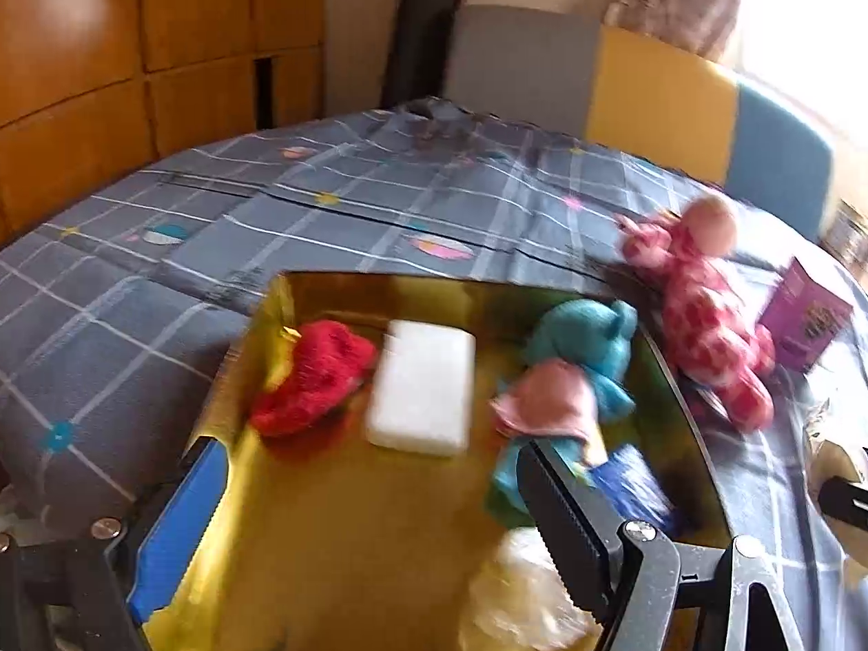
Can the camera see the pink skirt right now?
Yep
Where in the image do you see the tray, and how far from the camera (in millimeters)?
(320, 533), 202 millimeters
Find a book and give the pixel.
I don't see the book anywhere in the frame.
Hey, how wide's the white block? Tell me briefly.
About 62 millimeters.
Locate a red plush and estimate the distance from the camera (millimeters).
(317, 378), 248 millimeters
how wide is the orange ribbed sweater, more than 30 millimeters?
The camera can't see the orange ribbed sweater from here.
